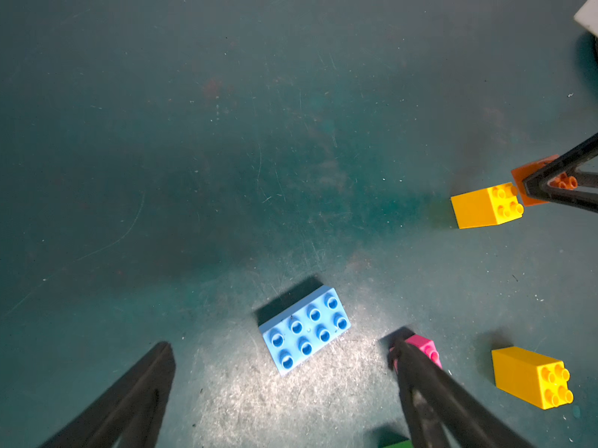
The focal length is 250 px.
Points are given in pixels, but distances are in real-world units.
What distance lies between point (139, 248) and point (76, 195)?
2.12 inches

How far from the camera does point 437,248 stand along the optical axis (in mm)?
250

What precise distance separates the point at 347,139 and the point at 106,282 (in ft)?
0.72

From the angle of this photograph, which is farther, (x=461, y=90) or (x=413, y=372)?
(x=461, y=90)

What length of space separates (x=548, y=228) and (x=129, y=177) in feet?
1.40

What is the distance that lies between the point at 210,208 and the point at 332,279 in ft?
0.37

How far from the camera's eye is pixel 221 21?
210 millimetres

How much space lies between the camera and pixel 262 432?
0.18 metres

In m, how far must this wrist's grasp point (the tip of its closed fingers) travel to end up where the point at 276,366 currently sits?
0.09

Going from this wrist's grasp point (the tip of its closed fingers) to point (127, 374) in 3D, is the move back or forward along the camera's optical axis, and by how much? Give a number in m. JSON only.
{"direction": "back", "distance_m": 0.022}

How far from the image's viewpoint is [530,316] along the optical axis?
278mm

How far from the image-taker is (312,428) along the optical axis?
0.644 feet

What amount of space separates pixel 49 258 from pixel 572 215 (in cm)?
51.4

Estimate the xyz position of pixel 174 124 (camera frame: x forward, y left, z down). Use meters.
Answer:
(0.189, 0.098, -0.073)

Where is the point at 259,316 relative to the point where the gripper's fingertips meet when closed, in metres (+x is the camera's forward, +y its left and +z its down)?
(0.097, 0.025, 0.018)

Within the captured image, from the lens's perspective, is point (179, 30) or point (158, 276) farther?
point (179, 30)

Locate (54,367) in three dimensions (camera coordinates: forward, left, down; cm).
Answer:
(15.1, 15.5, 8.5)

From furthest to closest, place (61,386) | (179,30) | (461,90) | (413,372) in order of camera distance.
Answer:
(461,90)
(179,30)
(61,386)
(413,372)

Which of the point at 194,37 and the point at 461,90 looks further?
the point at 461,90

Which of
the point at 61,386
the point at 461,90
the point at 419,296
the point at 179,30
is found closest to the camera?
the point at 61,386

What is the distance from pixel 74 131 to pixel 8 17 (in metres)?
0.09

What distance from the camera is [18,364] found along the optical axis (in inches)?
5.75

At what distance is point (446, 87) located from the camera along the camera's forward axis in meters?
0.28

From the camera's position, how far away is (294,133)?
21.9 cm

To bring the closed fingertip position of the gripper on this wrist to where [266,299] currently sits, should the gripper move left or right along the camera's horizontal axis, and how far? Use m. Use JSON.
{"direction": "left", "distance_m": 0.021}

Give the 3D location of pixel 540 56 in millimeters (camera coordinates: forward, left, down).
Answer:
(333, -305, -200)

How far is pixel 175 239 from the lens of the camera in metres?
0.18
